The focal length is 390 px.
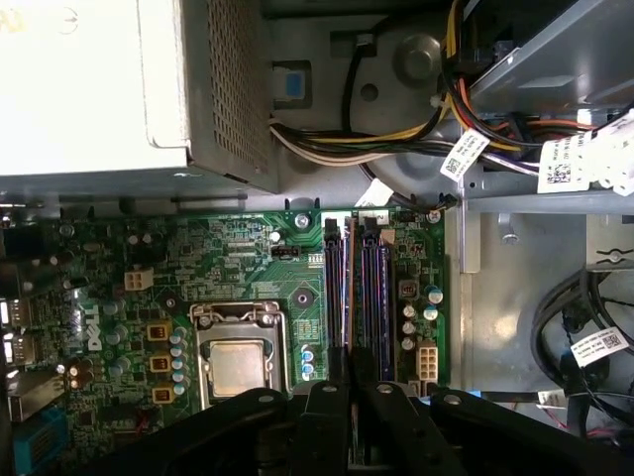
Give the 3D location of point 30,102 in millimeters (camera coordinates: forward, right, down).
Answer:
(73, -54, -26)

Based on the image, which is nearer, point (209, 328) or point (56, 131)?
point (56, 131)

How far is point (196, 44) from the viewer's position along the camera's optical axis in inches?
3.12

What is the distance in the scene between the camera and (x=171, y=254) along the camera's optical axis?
22.0 centimetres

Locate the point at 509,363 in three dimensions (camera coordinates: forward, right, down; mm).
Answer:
(240, 119, 75)

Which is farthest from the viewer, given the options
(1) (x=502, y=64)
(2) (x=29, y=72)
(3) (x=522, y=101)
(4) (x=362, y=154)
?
(4) (x=362, y=154)

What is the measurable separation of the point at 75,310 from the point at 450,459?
0.221 metres

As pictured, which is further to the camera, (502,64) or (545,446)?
(502,64)

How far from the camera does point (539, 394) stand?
0.701 feet

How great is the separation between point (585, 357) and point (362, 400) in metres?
0.146

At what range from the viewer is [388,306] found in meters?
0.210

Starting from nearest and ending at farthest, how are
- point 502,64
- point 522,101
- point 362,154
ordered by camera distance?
point 502,64 → point 522,101 → point 362,154

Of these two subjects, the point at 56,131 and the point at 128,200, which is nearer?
the point at 56,131

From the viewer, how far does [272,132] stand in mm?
206

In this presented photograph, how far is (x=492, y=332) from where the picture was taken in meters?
0.239

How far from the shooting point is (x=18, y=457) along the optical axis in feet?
0.644

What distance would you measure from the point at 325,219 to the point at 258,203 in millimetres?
42

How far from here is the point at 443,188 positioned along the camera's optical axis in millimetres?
224

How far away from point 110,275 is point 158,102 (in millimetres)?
178

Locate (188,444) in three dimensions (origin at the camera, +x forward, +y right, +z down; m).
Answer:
(0.084, -0.028, 0.044)

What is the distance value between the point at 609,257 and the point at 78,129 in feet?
0.674

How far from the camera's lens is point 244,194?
0.222 m

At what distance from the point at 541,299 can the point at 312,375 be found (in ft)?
0.478
